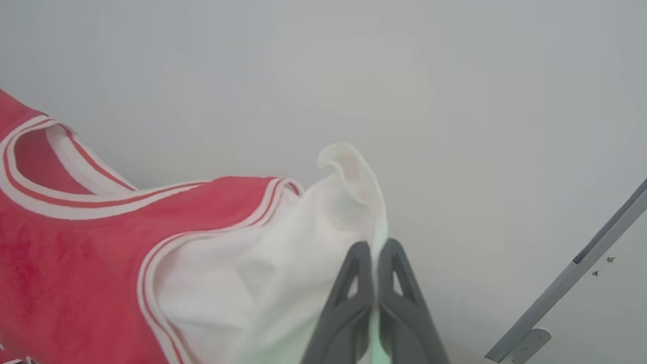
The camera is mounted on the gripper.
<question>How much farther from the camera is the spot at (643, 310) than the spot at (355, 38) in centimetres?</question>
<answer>9.0 centimetres</answer>
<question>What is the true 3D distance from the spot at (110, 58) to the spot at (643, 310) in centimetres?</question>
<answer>100.2 centimetres</answer>
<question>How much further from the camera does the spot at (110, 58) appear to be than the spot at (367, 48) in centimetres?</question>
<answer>16.6 centimetres</answer>
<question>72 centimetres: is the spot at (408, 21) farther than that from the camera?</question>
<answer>no</answer>
